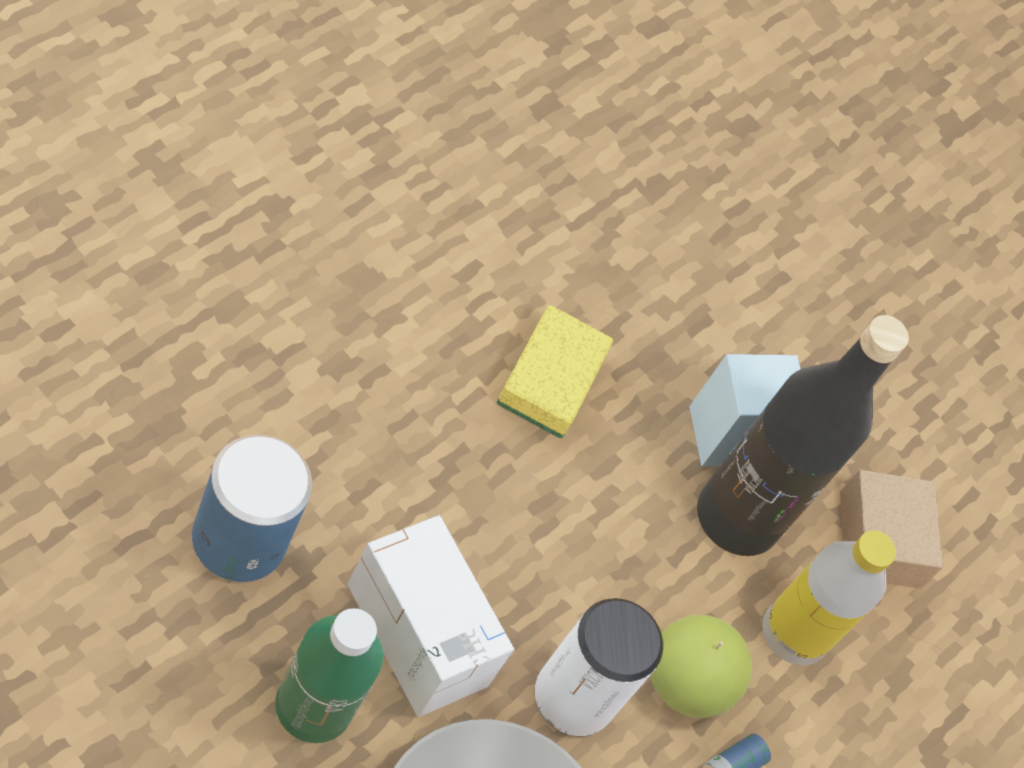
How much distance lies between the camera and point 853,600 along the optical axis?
163.7 cm

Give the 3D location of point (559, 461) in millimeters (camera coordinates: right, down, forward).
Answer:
(39, 64, 1768)

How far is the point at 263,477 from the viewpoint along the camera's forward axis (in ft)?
5.12

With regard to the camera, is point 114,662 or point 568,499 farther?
point 568,499

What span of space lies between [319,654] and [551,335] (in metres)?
0.41

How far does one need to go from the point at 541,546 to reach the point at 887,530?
0.29 m

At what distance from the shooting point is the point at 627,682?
5.096ft

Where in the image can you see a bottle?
(797, 444)

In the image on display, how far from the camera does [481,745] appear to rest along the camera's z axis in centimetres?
160.8

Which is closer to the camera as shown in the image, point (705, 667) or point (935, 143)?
point (705, 667)

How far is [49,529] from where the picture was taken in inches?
63.61

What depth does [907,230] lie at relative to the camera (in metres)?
2.00

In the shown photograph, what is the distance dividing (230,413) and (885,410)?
58.3 cm

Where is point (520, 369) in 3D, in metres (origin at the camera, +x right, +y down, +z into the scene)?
(0.007, -0.012, 1.767)

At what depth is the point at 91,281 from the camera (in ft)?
5.68

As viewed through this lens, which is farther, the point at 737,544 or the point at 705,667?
the point at 737,544

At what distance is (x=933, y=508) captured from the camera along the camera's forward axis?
1.79 metres

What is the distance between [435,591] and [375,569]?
0.05 meters
